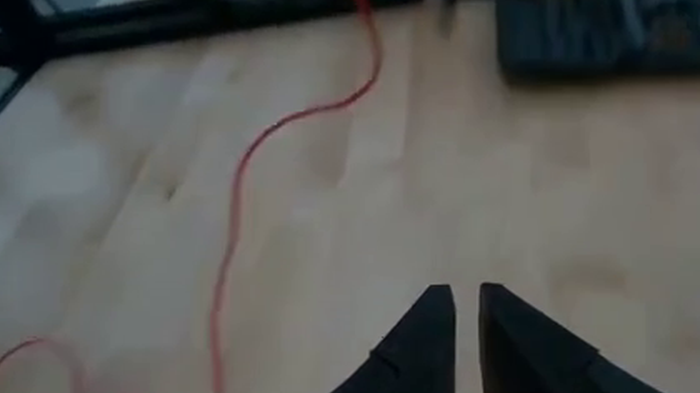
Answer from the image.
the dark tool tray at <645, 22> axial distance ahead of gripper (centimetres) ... 35
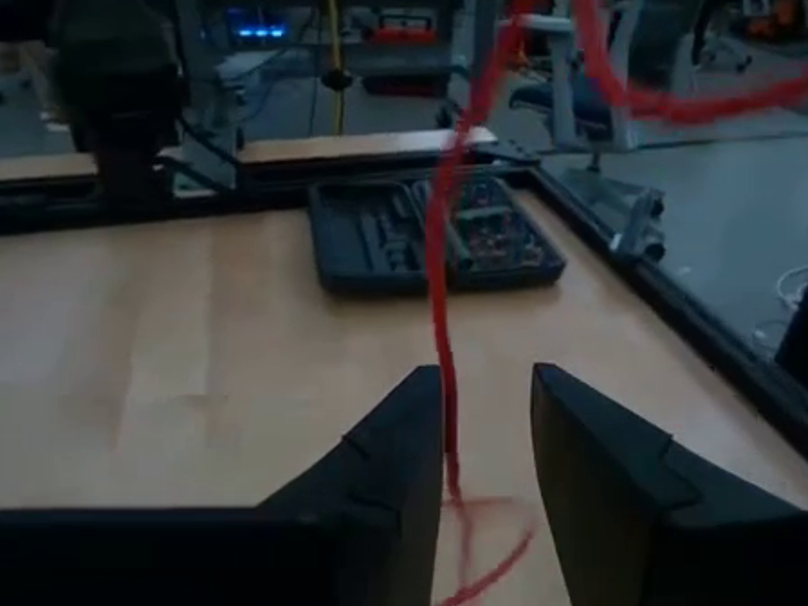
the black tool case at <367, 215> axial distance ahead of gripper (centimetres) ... 39
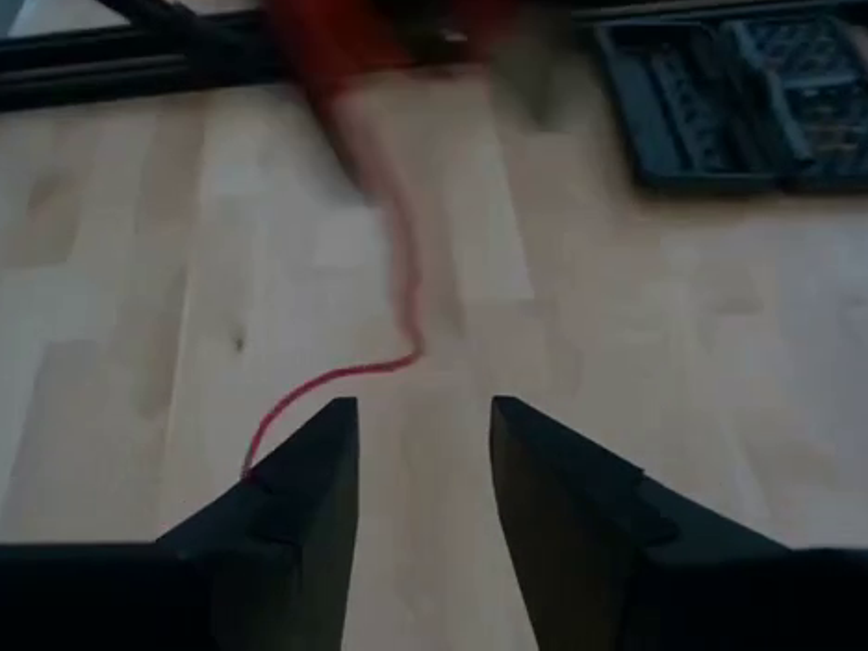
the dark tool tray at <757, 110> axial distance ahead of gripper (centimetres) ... 33
